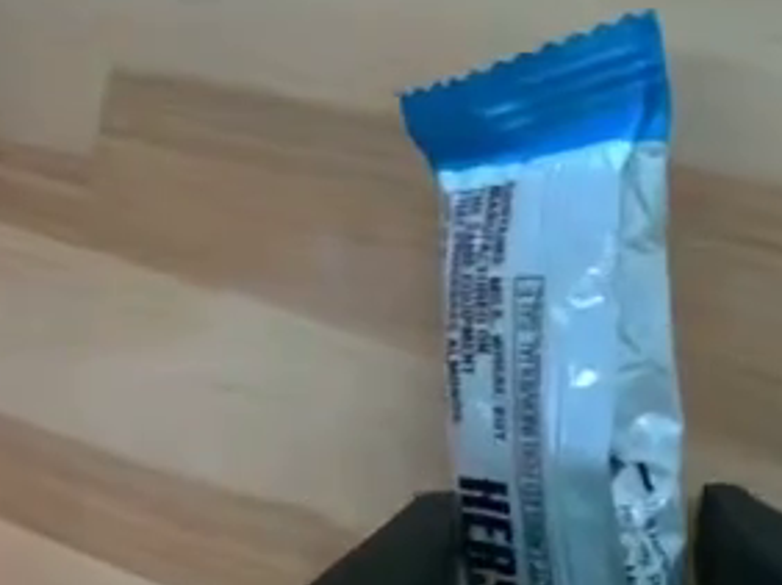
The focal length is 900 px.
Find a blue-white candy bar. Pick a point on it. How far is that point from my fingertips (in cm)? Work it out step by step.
Where the fingertips would meet: pixel (592, 527), depth ≈ 10.9 cm
Blue-white candy bar: pixel (553, 431), depth ≈ 9.3 cm
Forward = object depth - fingertip depth = 9.3 - 10.9 = -1.6 cm
Right of the fingertips ≈ -0.6 cm
Down from the fingertips ≈ -1.3 cm
Distance = √(forward² + right² + down²) = √((-1.6)² + (-0.6)² + (-1.3)²) = 2.1 cm
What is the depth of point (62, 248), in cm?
12.9
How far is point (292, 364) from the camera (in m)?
0.122
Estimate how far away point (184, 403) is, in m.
0.126
